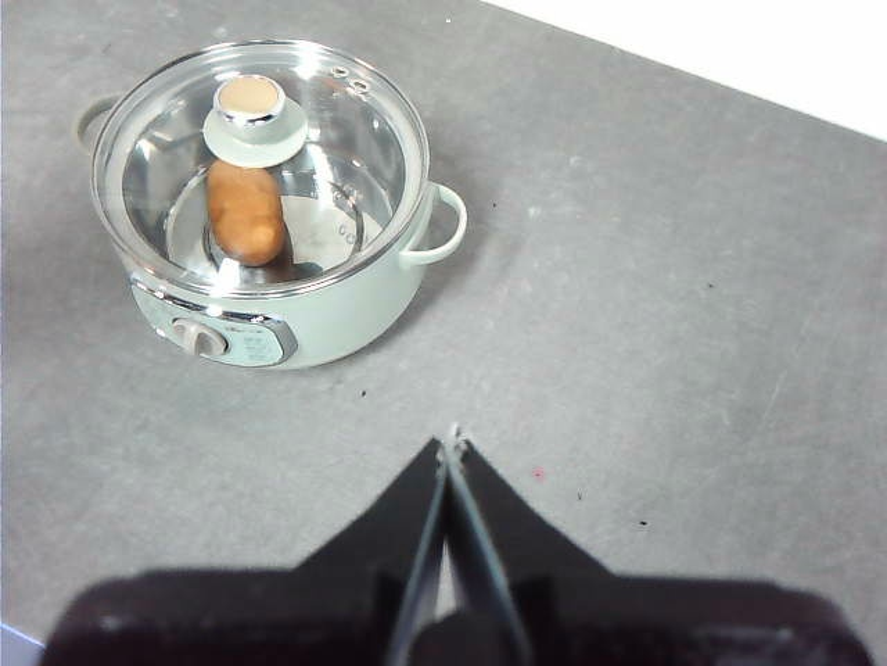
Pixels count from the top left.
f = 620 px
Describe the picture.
A pale green electric pot with a clear lid and a brown, oblong food item inside sits on a grey surface, with a dark gripper in the foreground.

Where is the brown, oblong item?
It is inside the pot, under the clear lid.

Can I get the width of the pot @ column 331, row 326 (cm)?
I'd say 23.6 centimetres.

